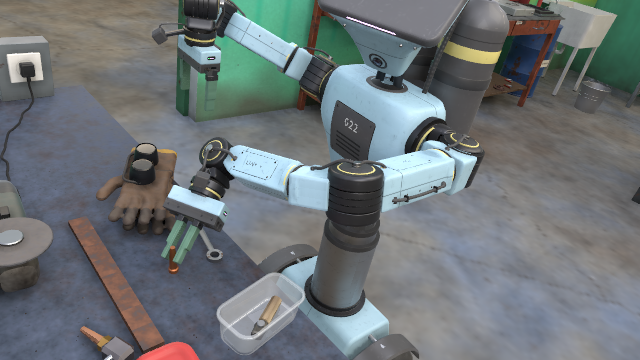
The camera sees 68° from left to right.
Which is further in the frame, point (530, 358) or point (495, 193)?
point (495, 193)

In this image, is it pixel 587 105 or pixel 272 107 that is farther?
pixel 587 105

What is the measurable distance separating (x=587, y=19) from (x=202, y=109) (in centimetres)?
388.4

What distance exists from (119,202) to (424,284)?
153.5 cm

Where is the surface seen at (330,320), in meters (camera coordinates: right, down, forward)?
(0.031, 0.419, 1.420)

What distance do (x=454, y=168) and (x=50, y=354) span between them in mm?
772

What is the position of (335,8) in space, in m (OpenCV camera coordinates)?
(0.031, -0.346, 0.960)

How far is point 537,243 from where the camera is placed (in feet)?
8.644

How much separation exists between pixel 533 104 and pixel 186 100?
339.2cm

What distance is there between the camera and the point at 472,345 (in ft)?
6.310

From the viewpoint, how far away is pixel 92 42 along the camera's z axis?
394.4 centimetres

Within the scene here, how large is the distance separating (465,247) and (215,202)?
187.5 centimetres

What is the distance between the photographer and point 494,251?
2497 millimetres

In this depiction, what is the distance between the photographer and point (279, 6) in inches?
119.38

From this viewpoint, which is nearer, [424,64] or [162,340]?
[162,340]

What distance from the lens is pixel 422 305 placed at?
81.22 inches

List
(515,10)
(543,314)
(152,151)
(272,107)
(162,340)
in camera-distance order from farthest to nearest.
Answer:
1. (515,10)
2. (272,107)
3. (543,314)
4. (152,151)
5. (162,340)

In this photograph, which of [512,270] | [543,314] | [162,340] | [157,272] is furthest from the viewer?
[512,270]

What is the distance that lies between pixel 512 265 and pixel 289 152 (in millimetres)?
1434

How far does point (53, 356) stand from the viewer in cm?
74.9

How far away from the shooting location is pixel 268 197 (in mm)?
2534

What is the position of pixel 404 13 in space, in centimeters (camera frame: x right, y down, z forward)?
(16.2, -31.8, 91.1)

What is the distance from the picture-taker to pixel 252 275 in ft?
3.207
